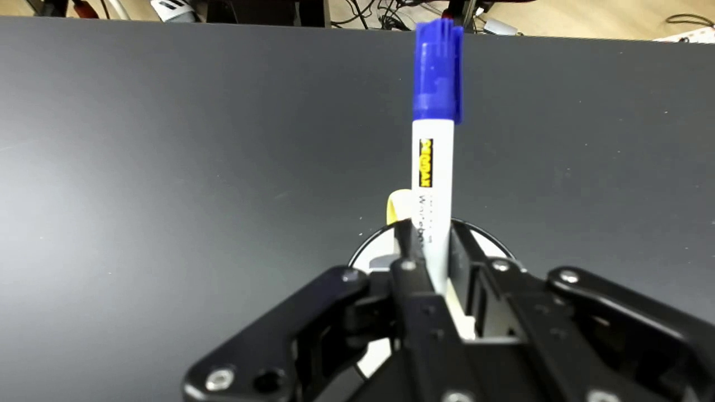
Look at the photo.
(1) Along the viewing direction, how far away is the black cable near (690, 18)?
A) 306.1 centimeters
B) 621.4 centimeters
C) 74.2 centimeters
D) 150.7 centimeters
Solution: D)
